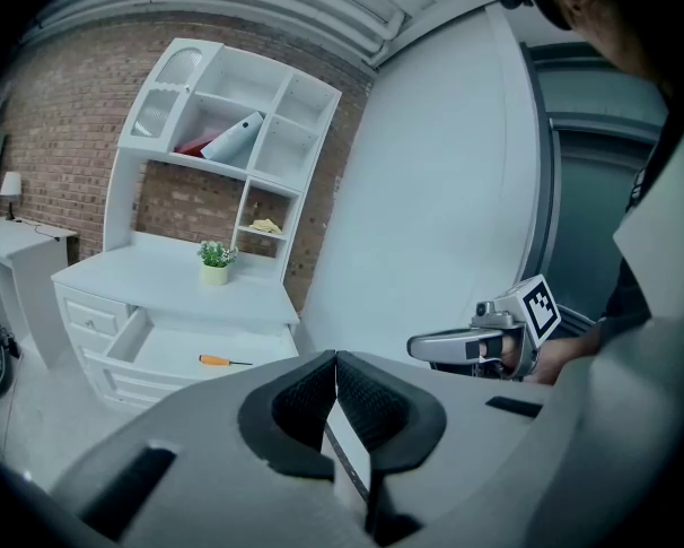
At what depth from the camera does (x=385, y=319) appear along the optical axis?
0.686 meters

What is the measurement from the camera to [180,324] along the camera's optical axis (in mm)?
466

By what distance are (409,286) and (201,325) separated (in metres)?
0.786

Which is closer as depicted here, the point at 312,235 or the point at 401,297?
the point at 401,297

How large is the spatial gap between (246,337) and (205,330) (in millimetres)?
159

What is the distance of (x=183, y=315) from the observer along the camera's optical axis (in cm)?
45.6

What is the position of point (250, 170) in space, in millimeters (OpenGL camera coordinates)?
(-427, 485, -655)

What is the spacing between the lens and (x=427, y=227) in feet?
1.890

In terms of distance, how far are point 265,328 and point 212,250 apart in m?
0.403

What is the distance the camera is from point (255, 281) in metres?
0.820

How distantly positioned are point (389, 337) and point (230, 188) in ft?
3.926

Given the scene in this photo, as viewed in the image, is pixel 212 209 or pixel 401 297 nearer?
pixel 401 297

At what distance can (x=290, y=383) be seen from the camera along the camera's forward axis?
62mm

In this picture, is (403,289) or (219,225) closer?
(403,289)

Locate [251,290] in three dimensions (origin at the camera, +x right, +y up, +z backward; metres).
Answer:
(-0.411, -0.079, -0.713)

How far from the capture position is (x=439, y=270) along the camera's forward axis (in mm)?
520

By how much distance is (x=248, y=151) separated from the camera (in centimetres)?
76.7

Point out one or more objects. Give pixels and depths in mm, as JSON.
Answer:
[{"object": "orange-handled screwdriver", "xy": [224, 363], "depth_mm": 440}]
